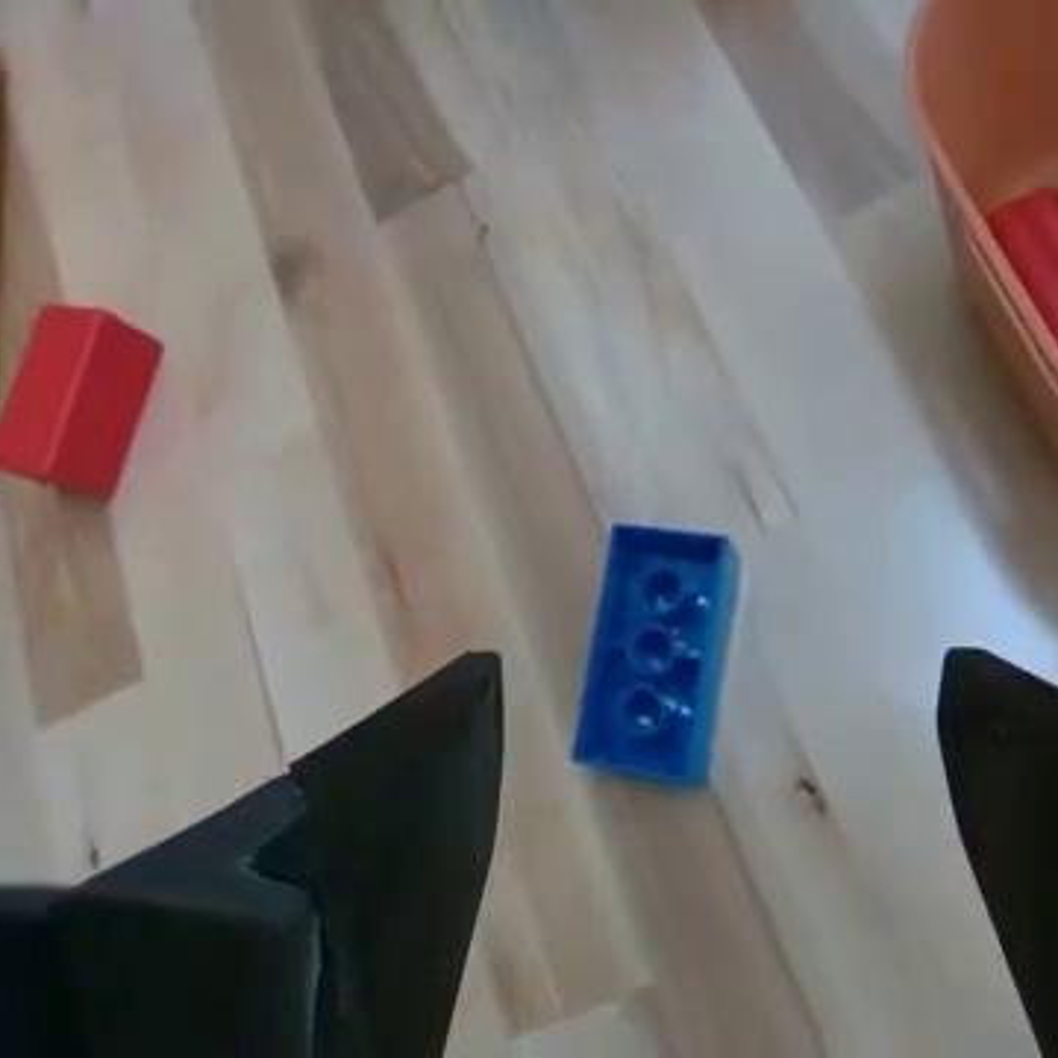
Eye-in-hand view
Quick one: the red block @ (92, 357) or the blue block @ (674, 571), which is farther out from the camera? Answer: red block
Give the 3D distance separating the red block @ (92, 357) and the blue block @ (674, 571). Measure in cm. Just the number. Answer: 22.1
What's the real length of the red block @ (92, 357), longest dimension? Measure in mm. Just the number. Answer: 61
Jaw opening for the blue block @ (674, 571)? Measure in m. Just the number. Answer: 0.035
